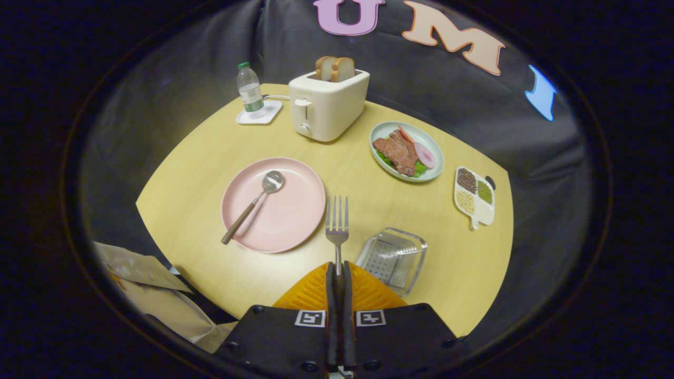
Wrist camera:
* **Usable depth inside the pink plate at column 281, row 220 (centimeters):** 2.5 centimetres
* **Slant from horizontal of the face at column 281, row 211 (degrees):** 0°
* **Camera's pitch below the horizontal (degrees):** 65°
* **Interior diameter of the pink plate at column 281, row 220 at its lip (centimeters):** 19.8 centimetres
